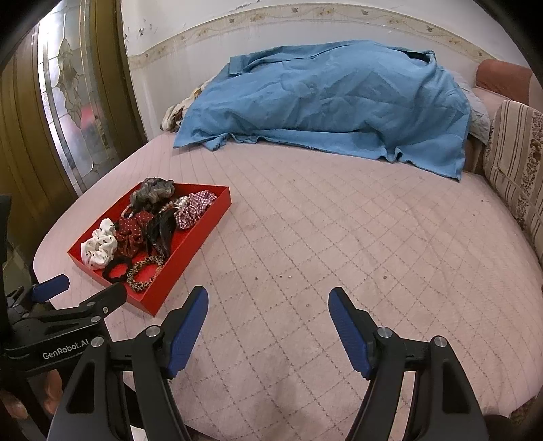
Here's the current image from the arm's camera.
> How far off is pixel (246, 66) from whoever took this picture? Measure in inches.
about 26.7 in
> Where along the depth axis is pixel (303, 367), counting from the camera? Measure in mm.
about 162 mm
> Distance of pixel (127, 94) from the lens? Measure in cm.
about 81.8 cm
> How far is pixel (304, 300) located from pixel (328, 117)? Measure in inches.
about 20.3 in
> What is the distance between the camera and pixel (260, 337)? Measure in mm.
about 189 mm
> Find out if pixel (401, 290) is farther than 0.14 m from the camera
yes
